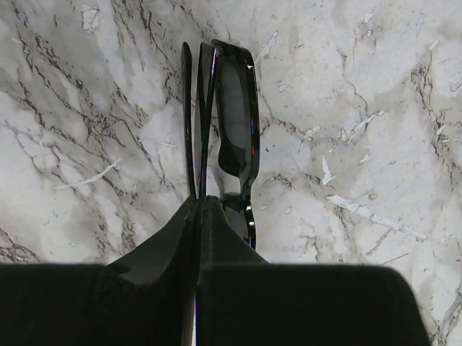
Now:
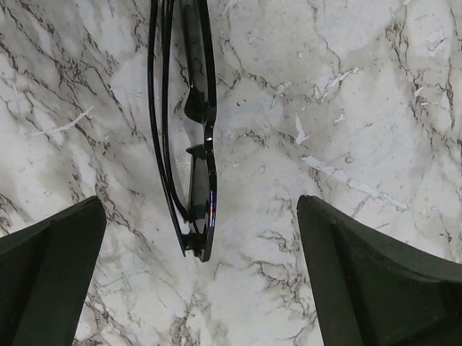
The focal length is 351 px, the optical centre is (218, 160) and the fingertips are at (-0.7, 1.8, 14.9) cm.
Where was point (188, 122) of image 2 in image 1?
[217, 169]
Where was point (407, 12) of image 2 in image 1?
[432, 56]
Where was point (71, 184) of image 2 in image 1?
[97, 234]
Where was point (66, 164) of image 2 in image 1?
[92, 215]
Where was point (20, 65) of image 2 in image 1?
[47, 121]
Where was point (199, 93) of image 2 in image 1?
[236, 148]
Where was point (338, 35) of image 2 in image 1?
[366, 80]
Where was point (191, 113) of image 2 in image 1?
[226, 166]
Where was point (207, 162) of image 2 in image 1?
[243, 214]
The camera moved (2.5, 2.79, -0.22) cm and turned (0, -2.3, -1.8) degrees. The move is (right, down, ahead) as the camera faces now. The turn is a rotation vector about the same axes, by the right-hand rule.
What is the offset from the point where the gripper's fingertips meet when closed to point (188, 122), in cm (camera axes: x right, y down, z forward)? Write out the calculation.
Match in image 1: (217, 169)
Lens distortion: small
Without the rotation = (217, 169) rotated by (0, 2.3, 1.8) degrees = (231, 169)
Disparity in y = 169 − 122 = 47 px
Pixels from centre = 169 − 160 = 9 px
Depth = (focal length × move down − pixels from centre × move ahead) ÷ disparity = (351 × 2.79 − 9 × (-0.22)) ÷ 47 = (979.29 − (-1.98)) ÷ 47 = 981.27 ÷ 47 = 20.9 cm
Right of the camera = (x − centre x) × depth ÷ focal length = (188 − 218) × 20.9 ÷ 351 = -1.8 cm
Down from the camera = (y − centre y) × depth ÷ focal length = (122 − 160) × 20.9 ÷ 351 = -2.3 cm
From the fingertips = (right, down, depth) − fingertips = (-1.8, -2.3, 20.9) − (-0.7, 1.8, 14.9) = (-1.1, -4.1, 6.0) cm
Between the fingers? no
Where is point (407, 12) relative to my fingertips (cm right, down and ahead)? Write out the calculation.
Match in image 1: (432, 56)
Lens distortion: small
Without the rotation = (432, 56) rotated by (0, 2.3, 1.8) degrees = (455, 60)
Disparity in x = 455 − 407 = 48 px
Pixels from centre = 455 − 218 = 237 px
Depth = (focal length × move right − pixels from centre × move ahead) ÷ disparity = (351 × 2.5 − 237 × (-0.22)) ÷ 48 = (877.5 − (-52.14)) ÷ 48 = 929.64 ÷ 48 = 19.4 cm
Right of the camera ≈ 10.6 cm
Down from the camera ≈ -8.3 cm
From the fingertips = (right, down, depth) − fingertips = (10.6, -8.3, 19.4) − (-0.7, 1.8, 14.9) = (11.3, -10.1, 4.5) cm
Between the fingers? no
